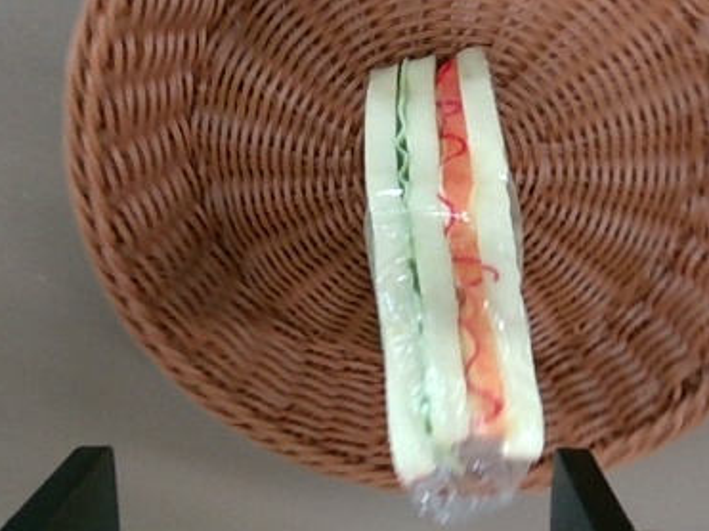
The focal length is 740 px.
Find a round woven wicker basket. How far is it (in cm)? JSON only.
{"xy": [257, 212], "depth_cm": 33.2}
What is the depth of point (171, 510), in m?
0.422
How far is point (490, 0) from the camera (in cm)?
28.4
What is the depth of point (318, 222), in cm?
32.7
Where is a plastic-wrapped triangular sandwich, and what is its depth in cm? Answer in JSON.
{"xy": [450, 272], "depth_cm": 25.1}
